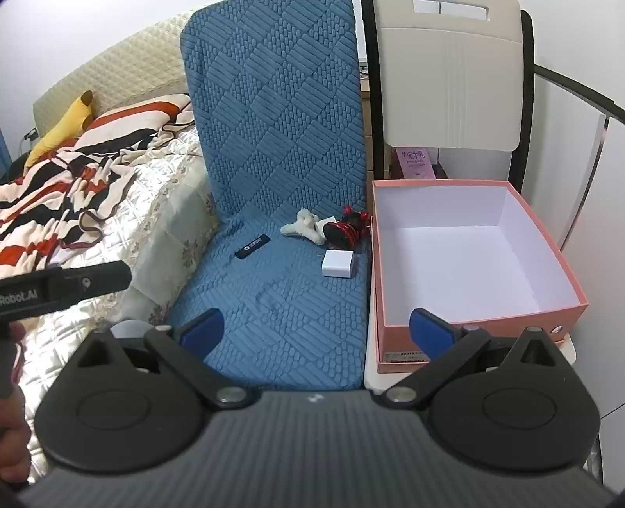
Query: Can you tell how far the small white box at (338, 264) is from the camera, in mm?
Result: The camera is 513 mm from the small white box at (338, 264).
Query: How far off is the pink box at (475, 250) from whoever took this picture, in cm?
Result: 51.5 cm.
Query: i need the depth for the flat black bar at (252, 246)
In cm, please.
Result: About 62.4 cm.
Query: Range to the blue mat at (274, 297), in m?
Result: I'd estimate 0.503 m.
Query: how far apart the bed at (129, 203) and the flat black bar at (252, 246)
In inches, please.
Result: Straight line: 12.3 in.
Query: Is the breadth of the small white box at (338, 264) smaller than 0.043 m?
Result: nope
